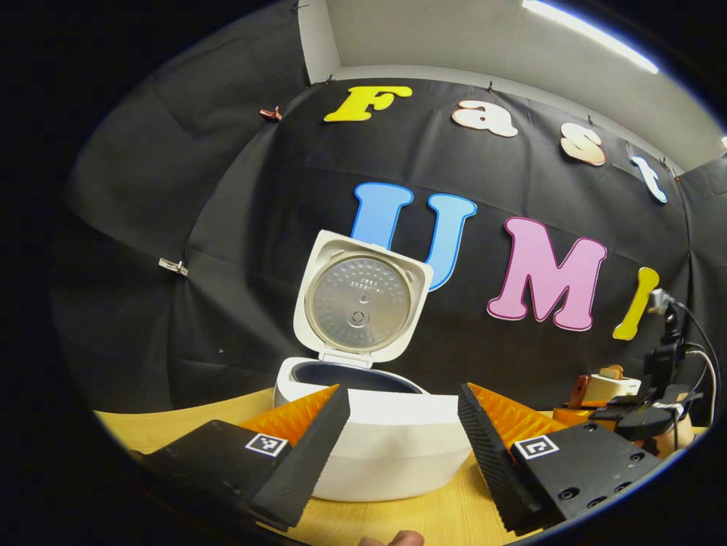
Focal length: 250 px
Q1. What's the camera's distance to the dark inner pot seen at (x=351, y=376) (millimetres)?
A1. approx. 405 millimetres

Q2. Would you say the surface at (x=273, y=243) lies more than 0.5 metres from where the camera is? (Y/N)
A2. Y

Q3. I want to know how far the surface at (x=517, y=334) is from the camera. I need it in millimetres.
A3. approx. 526 millimetres

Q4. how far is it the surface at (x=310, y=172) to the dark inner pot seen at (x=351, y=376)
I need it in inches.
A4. approx. 26 inches

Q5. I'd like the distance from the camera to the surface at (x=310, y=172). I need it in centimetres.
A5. approx. 70 centimetres

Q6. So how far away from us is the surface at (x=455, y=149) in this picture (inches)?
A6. approx. 24 inches

